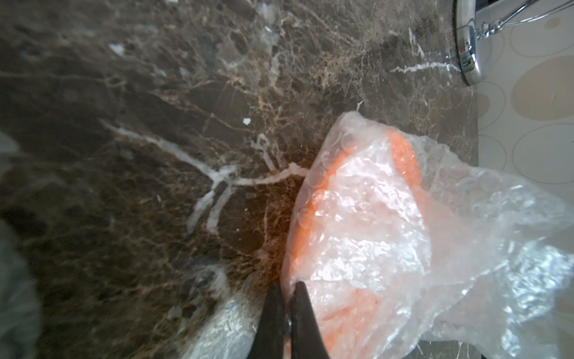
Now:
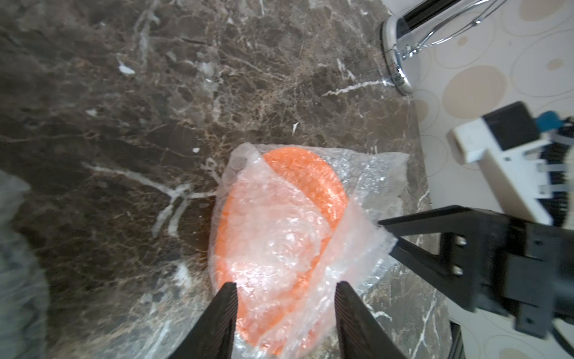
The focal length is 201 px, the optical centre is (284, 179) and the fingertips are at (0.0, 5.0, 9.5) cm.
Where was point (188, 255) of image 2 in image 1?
[228, 259]
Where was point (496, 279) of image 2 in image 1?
out of view
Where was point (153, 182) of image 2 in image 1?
[192, 159]
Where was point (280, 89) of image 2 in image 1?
[347, 56]
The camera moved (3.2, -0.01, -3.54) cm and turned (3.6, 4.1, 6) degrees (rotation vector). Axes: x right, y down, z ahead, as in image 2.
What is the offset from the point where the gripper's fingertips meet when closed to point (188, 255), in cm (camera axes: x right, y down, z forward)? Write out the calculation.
Match in image 1: (228, 259)
Lens distortion: small
With the camera's turn undone = (228, 259) rotated by (-3.6, -4.1, -6) degrees = (220, 283)
Shift in x = 220 − 188 = 32 px
Pixels from centre = 220 − 284 = -64 px
Depth = (focal length × move right − pixels from centre × move ahead) / shift = (201 × 3.2 − (-64) × (-3.54)) / 32 = (643.2 − 226.56) / 32 = 416.64 / 32 = 13.0 cm
Right of the camera ≈ -6.2 cm
Down from the camera ≈ 4.6 cm
Offset = (right, down, depth) − fingertips = (-6.2, 4.6, 13.0) − (0.0, 5.0, 9.5) = (-6.2, -0.4, 3.5) cm
Is that point where the fingertips would close? no
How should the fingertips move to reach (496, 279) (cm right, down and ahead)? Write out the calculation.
Match in image 1: out of view, so can't triangulate
Depth by eye ≈ 13.8 cm
Right of the camera ≈ 14.6 cm
Down from the camera ≈ 6.5 cm
Offset = (right, down, depth) − fingertips = (14.6, 6.5, 13.8) − (0.0, 5.0, 9.5) = (14.6, 1.5, 4.3) cm
Is that point where the fingertips would close? no
